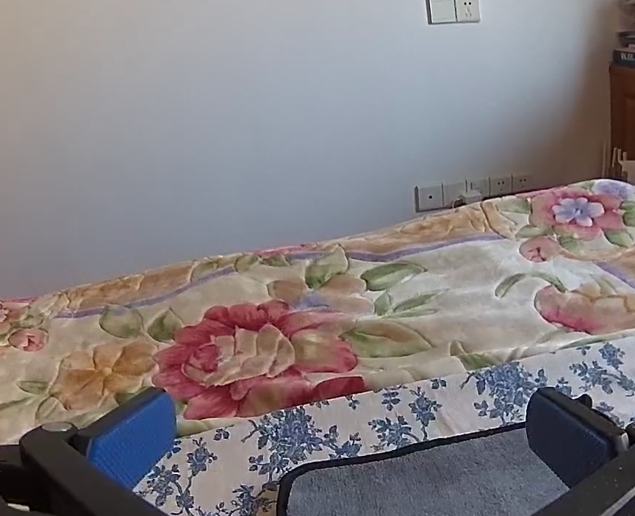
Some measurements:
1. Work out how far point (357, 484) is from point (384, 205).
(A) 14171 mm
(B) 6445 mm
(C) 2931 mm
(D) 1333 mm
D
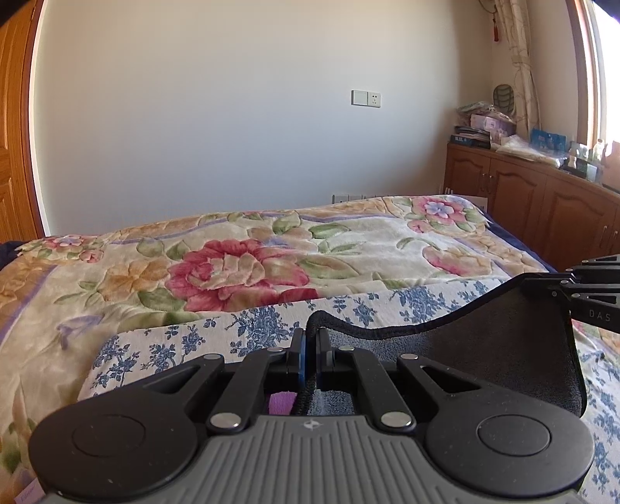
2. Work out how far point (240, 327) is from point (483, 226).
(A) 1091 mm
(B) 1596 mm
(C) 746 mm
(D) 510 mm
C
